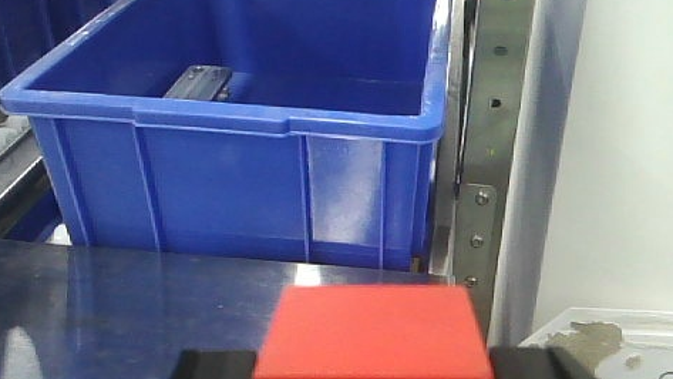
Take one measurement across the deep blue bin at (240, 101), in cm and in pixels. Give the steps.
Real span ≈ 34.7 cm
Edge pixels: (11, 84), (442, 116)
Apparent span = √((442 − 11)² + (116 − 84)²) = 432 px
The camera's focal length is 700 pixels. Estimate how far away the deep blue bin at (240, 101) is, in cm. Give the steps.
Depth = focal length × real span ÷ apparent span = 700 × 34.7 ÷ 432 = 56.2 cm
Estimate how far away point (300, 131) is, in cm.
53.7
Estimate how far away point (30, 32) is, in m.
0.950
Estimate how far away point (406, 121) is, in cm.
53.0
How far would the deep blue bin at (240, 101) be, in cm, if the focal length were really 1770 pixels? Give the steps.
Depth = focal length × real span ÷ apparent span = 1770 × 34.7 ÷ 432 = 142.2 cm
